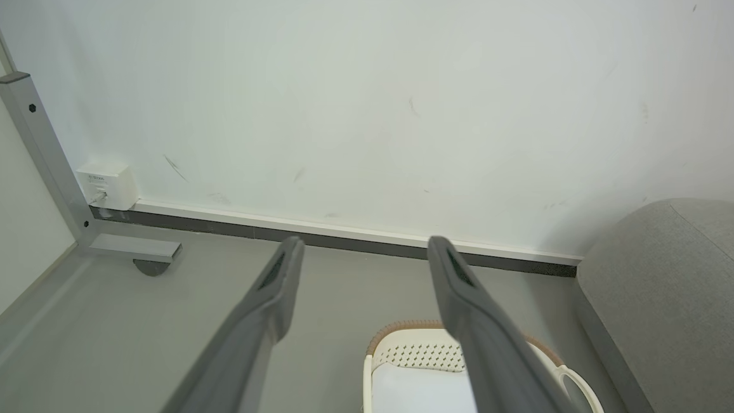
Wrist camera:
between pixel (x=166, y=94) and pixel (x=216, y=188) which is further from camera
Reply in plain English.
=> Pixel (x=216, y=188), by depth.
